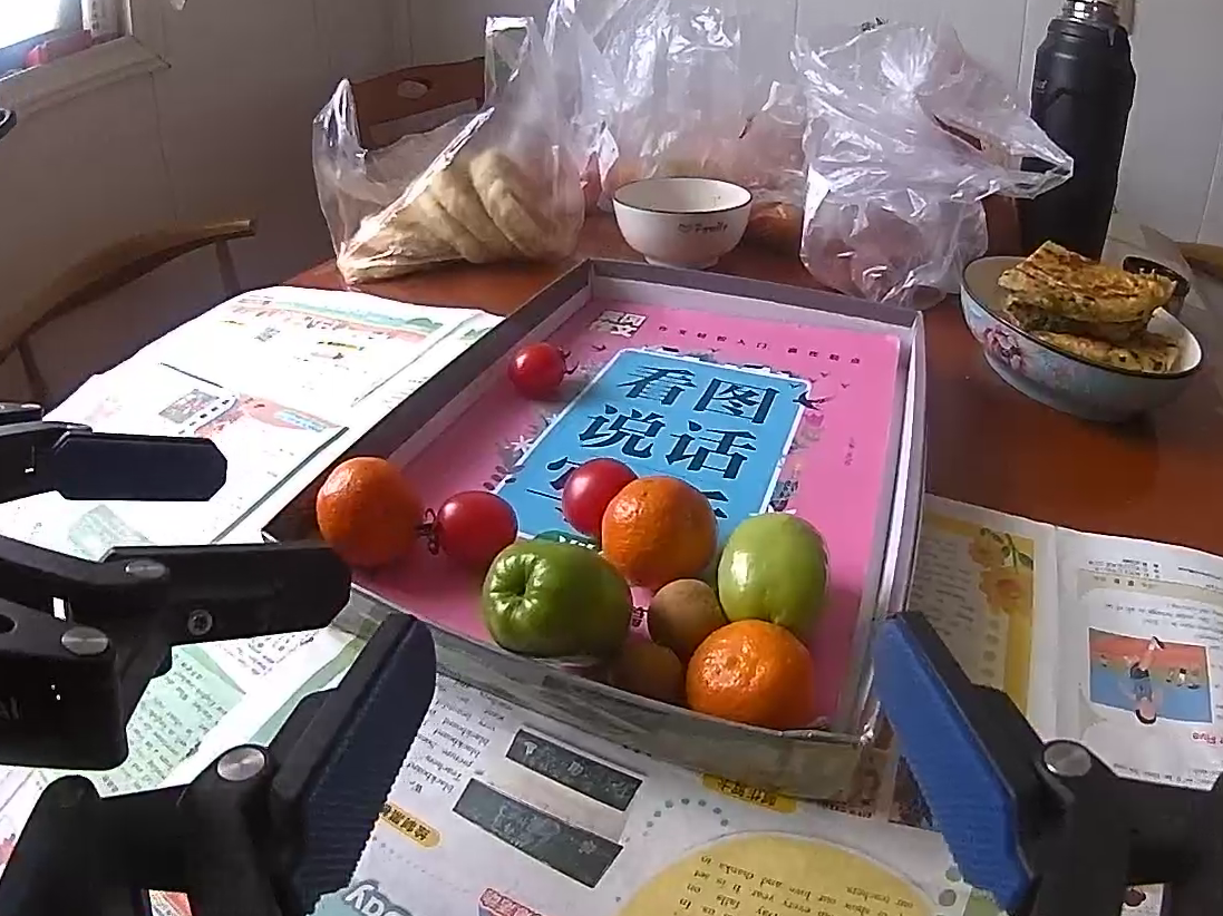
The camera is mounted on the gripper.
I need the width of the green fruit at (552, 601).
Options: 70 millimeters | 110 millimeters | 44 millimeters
44 millimeters
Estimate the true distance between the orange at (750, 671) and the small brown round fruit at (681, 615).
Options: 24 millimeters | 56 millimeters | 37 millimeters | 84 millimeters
37 millimeters
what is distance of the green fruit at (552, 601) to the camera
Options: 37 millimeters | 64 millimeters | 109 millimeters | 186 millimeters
186 millimeters
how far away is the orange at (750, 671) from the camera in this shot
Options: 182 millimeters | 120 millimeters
182 millimeters
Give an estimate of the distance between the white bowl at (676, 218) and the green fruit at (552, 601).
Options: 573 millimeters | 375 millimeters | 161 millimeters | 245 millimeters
375 millimeters
